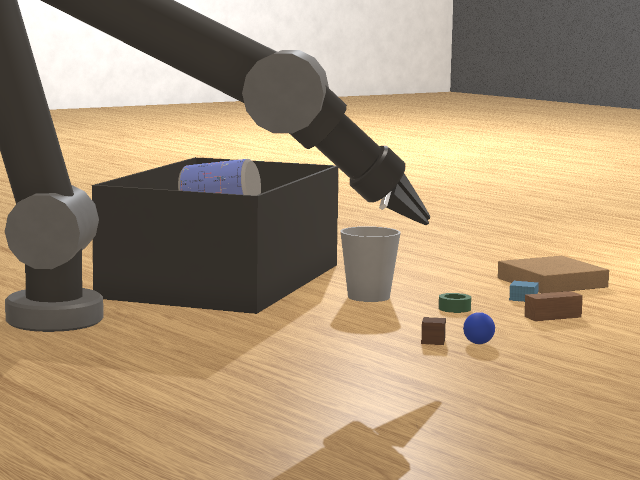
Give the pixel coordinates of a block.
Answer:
[522, 290]

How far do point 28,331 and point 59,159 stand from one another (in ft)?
0.770

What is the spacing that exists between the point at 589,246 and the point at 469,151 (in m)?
1.521

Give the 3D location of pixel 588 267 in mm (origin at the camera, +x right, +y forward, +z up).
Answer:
(428, 2162, -44)

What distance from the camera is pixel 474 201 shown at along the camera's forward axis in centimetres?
303.1

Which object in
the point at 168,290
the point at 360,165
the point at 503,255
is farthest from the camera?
the point at 503,255

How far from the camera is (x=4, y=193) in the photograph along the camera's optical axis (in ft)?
9.934

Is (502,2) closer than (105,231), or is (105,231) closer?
(105,231)

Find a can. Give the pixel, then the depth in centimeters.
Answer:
(221,177), 204.2 centimeters

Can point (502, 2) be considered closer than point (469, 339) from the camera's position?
No

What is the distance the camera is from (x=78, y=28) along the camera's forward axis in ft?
16.967

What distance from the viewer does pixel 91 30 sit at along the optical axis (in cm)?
520.8

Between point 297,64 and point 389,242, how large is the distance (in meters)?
0.416

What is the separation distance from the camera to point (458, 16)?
6.381m

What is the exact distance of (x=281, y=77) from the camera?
1682mm

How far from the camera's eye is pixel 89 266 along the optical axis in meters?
2.247

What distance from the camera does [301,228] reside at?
2099 mm

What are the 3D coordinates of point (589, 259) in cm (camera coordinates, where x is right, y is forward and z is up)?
(47.4, 238.3, -3.4)

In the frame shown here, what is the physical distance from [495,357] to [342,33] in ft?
14.457
